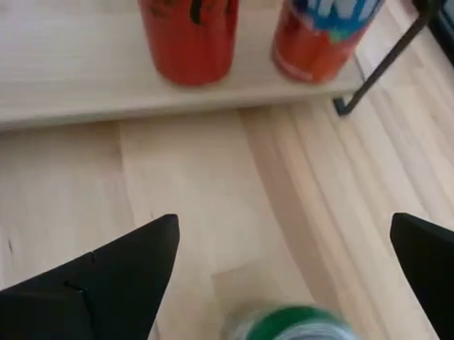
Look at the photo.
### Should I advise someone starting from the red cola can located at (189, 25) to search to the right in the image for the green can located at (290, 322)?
yes

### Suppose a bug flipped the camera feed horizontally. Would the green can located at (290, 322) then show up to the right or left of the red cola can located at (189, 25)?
left

